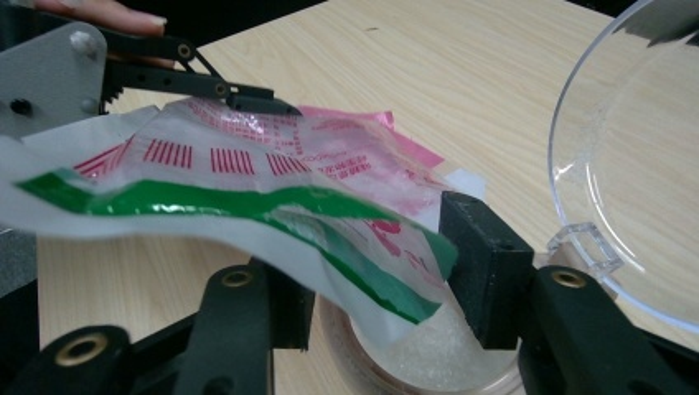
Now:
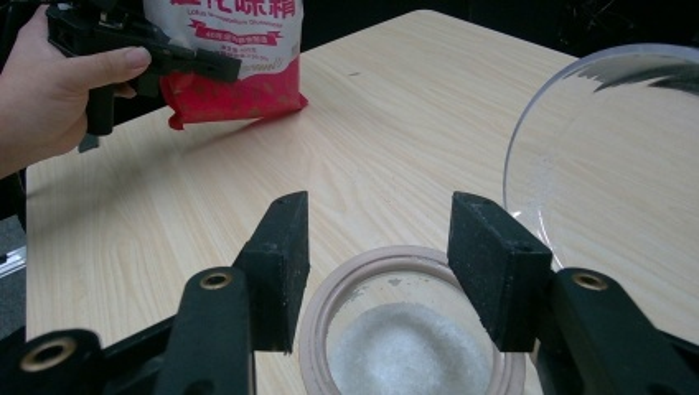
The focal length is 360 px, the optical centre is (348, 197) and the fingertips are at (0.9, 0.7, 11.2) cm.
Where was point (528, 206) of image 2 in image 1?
[576, 162]
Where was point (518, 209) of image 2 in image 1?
[565, 165]
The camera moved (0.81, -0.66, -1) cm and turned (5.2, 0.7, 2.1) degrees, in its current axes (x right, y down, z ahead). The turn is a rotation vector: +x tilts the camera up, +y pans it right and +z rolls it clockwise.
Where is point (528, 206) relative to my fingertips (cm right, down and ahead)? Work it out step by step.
In image 1: (576, 162)
Lens distortion: small
Corrected for the turn = (576, 162) rotated by (-5.2, -0.7, -2.1) degrees = (568, 187)
Parallax in x = 568 - 528 = 40 px
Pixels from centre = 568 - 348 = 220 px
Depth = (focal length * move right - pixels from centre * move ahead) / parallax = (360 * 0.81 - 220 * (-1)) / 40 = (291.6 - (-220)) / 40 = 511.6 / 40 = 12.8 cm
Right of the camera = (x - centre x) * depth / focal length = (528 - 348) * 12.8 / 360 = 6.4 cm
Down from the camera = (y - centre y) * depth / focal length = (206 - 197) * 12.8 / 360 = 0.3 cm
Offset = (right, down, depth) - fingertips = (6.4, 0.3, 12.8) - (0.9, 0.7, 11.2) = (5.5, -0.4, 1.6) cm
Between the fingers? no
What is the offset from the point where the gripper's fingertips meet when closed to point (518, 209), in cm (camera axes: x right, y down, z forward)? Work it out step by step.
In image 1: (565, 165)
Lens distortion: small
Corrected for the turn = (565, 165) rotated by (-5.2, -0.7, -2.1) degrees = (557, 190)
Parallax in x = 557 - 518 = 39 px
Pixels from centre = 557 - 348 = 209 px
Depth = (focal length * move right - pixels from centre * move ahead) / parallax = (360 * 0.81 - 209 * (-1)) / 39 = (291.6 - (-209)) / 39 = 500.6 / 39 = 12.8 cm
Right of the camera = (x - centre x) * depth / focal length = (518 - 348) * 12.8 / 360 = 6.0 cm
Down from the camera = (y - centre y) * depth / focal length = (209 - 197) * 12.8 / 360 = 0.4 cm
Offset = (right, down, depth) - fingertips = (6.0, 0.4, 12.8) - (0.9, 0.7, 11.2) = (5.1, -0.3, 1.6) cm
Between the fingers? no
